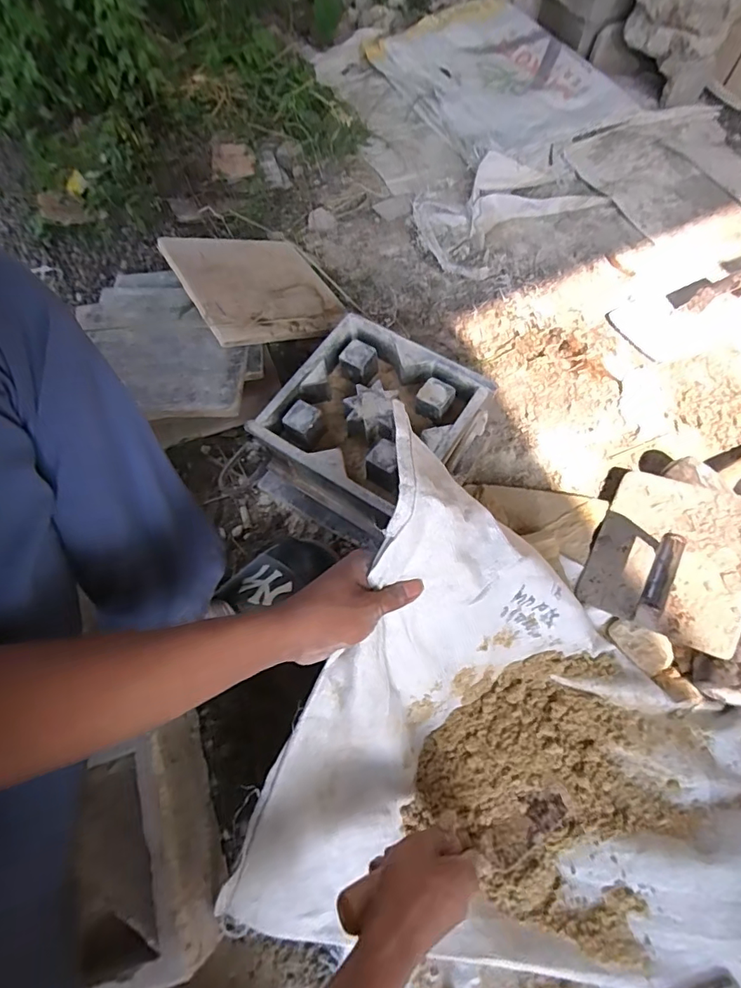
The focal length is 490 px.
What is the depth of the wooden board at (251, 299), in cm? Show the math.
Opposite edges: (158, 241), (344, 315)
True size ≈ 33.3 cm
Size in pixels = √((344 - 158)² + (315 - 241)²) = 200 px
Depth = focal length × true size / size in pixels = 490 × 33.3 / 200 = 81.6 cm
